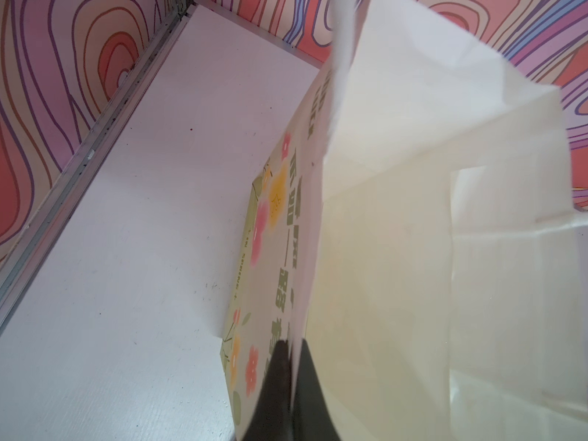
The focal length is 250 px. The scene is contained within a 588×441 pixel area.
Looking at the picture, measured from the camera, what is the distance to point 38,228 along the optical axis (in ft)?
1.025

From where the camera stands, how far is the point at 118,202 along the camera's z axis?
32.1cm

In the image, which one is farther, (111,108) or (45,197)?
(111,108)

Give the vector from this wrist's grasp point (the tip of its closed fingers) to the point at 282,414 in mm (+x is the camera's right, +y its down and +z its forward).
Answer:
(1, -4, -32)

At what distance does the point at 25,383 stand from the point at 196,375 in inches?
6.83

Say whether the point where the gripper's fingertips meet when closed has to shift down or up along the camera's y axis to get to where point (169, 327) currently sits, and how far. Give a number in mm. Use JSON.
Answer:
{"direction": "down", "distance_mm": 76}

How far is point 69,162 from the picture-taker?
35.4 centimetres

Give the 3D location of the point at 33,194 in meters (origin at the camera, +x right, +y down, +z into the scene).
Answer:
(-0.348, -0.033, 0.316)

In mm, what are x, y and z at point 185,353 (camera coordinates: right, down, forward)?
(-137, 155, 305)

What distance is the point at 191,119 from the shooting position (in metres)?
0.377

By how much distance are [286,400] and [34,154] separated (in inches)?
16.38

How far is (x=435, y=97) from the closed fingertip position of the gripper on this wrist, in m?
0.131

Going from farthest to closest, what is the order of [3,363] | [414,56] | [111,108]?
[111,108]
[3,363]
[414,56]

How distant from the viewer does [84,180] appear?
1.063 ft

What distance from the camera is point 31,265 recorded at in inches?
11.33

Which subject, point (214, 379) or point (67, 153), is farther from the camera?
point (67, 153)

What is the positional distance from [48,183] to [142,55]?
0.249 meters

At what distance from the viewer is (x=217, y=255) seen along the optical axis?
342 mm

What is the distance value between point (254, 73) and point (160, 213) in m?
0.279

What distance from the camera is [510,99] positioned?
0.408 feet

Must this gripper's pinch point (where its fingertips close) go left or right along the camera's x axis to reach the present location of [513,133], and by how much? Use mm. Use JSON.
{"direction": "right", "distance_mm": 123}

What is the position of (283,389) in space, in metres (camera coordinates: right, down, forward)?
(-0.003, 0.044, 0.070)

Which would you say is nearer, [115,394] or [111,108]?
[115,394]

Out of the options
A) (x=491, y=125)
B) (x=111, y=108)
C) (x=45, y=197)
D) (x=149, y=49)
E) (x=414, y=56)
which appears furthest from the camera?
(x=149, y=49)

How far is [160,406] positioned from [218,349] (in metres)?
0.082

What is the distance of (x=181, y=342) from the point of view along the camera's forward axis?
0.307 m

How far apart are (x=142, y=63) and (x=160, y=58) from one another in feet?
0.129
